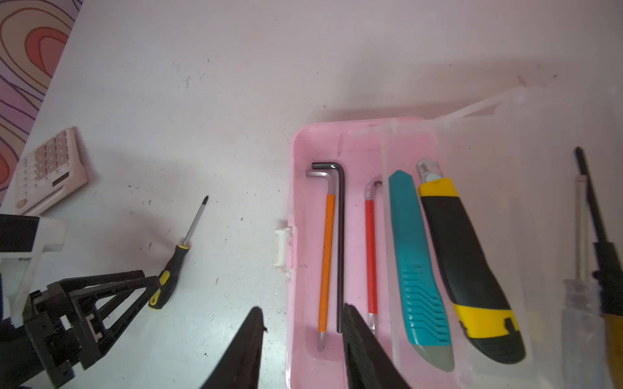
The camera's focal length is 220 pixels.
**Is the spot at pixel (329, 371) nearer the camera than the spot at pixel (111, 43) is? Write 1 for yes and 0 for no.**
1

**The spot at pixel (162, 103) vs the spot at pixel (438, 308): is the first one nearer the camera? Write 1 for yes and 0 for no.**
0

**For this image, determine the depth of the spot at pixel (265, 134). (in cm) Roughly is fine.**
approximately 34 centimetres

**Work out whether the spot at pixel (414, 138) or the spot at pixel (158, 100) is the more distant one.**
the spot at pixel (158, 100)

